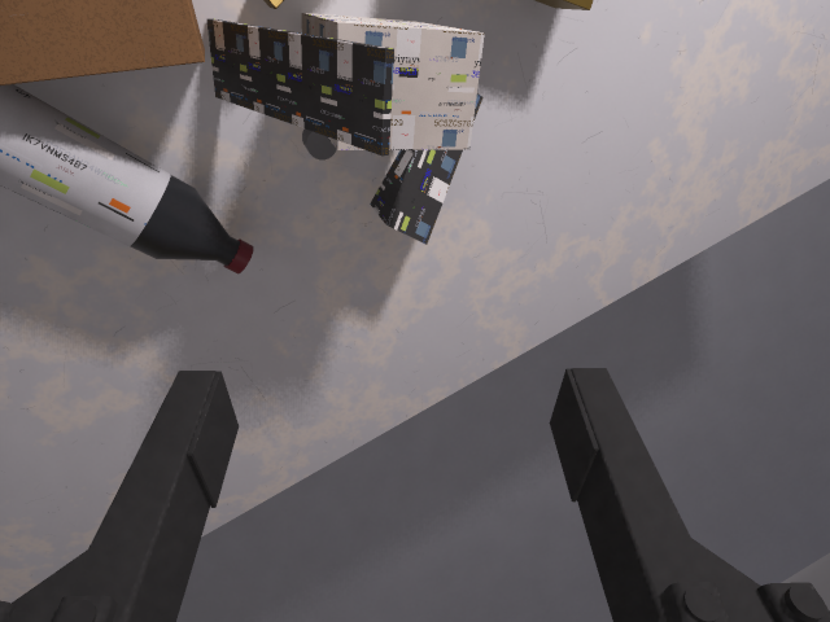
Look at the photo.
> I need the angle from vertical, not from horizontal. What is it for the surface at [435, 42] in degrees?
90
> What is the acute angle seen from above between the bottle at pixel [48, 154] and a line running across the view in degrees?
40
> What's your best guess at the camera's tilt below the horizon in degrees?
53
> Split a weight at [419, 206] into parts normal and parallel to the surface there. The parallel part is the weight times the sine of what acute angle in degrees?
22
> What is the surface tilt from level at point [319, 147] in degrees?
0
